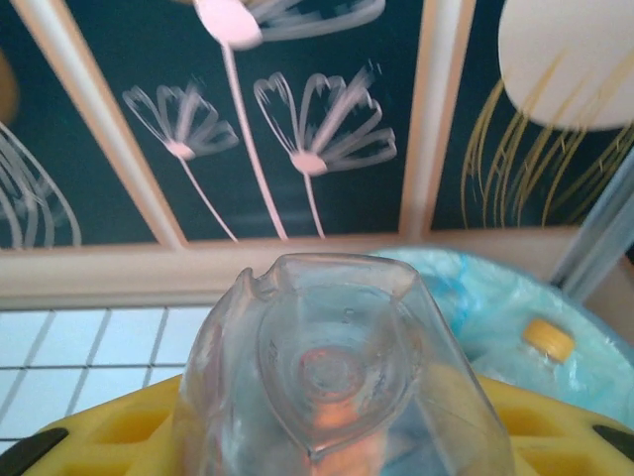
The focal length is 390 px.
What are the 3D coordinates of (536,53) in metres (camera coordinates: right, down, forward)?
(0.203, -0.174, 0.357)

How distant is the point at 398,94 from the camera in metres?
0.392

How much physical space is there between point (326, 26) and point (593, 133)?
0.312 meters

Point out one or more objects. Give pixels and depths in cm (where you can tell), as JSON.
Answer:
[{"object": "clear bottle", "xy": [337, 367]}, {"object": "yellow cap", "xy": [548, 339], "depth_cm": 26.5}, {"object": "blue bag", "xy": [475, 297], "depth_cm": 30.6}]

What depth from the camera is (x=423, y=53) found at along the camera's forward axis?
1.179 ft

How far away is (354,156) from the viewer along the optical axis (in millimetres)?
451

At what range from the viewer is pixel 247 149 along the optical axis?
44.7cm

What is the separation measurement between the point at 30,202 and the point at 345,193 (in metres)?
0.421

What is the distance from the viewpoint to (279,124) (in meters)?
0.422

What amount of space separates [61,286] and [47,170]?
27.5 cm

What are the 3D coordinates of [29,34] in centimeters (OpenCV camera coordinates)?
(-26.1, -18.9, 35.3)

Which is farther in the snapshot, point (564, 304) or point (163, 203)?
point (163, 203)

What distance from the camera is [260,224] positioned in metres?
0.544

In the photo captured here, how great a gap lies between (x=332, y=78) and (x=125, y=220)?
1.150 ft

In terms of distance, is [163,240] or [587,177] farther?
[163,240]

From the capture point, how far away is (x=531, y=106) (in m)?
0.398

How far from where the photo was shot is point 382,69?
14.66 inches
